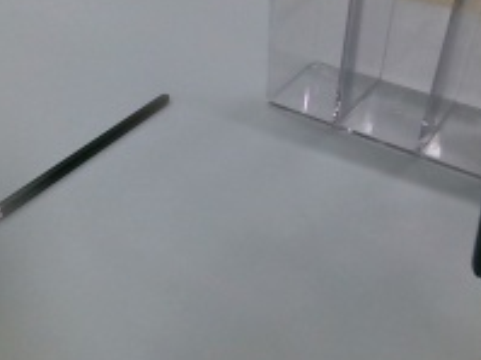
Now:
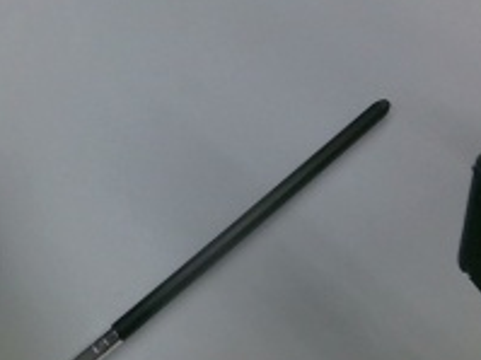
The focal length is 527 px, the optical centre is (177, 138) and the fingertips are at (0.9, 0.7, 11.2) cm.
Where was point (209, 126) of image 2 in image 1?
[58, 119]
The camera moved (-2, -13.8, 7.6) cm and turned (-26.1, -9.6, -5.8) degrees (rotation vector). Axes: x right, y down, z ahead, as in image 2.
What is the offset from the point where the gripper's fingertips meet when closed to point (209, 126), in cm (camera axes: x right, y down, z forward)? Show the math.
Same point in image 1: (58, 119)
Lens distortion: small
Without the rotation = (58, 119) rotated by (26.1, 9.6, 5.8) degrees = (156, -150)
Parallax in y = -150 − 126 = -276 px
Pixels from centre = -150 − 138 = -288 px
Depth = (focal length × move down − pixels from centre × move ahead) ÷ parallax = (527 × (-13.8) − (-288) × 7.6) ÷ (-276) = (-7272.6 − (-2188.8)) ÷ (-276) = -5083.8 ÷ (-276) = 18.4 cm
Right of the camera = (x − centre x) × depth ÷ focal length = (209 − 177) × 18.4 ÷ 527 = 1.1 cm
Down from the camera = (y − centre y) × depth ÷ focal length = (126 − 138) × 18.4 ÷ 527 = -0.4 cm
Offset = (right, down, depth) − fingertips = (1.1, -0.4, 18.4) − (0.9, 0.7, 11.2) = (0.2, -1.1, 7.2) cm
Between the fingers? no
